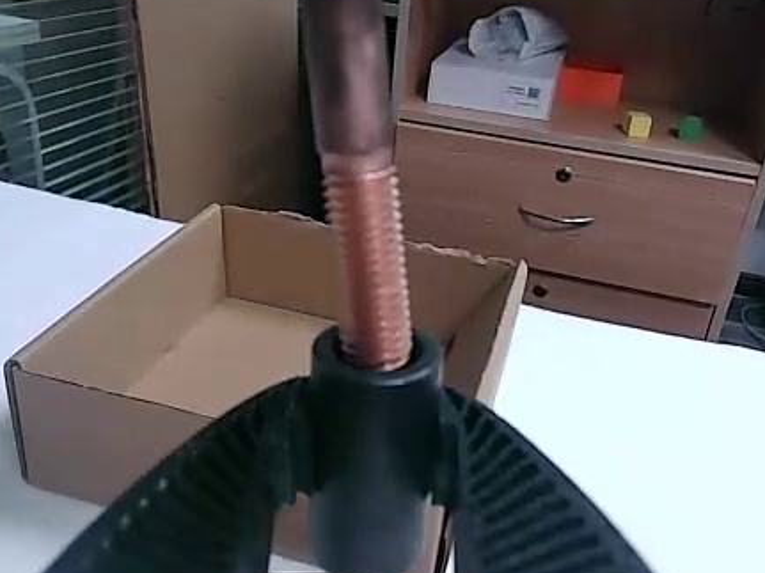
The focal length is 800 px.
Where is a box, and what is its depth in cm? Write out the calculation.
Position in the image: (517, 89)
Opposite edges: (432, 71), (557, 86)
Size in pixels = √((557 - 432)² + (86 - 71)²) = 126 px
Actual size ≈ 21.2 cm
Distance = focal length × actual size / size in pixels = 800 × 21.2 / 126 = 134.6 cm
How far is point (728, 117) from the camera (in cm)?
140.5
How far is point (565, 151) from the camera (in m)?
1.249
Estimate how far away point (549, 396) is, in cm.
37.7
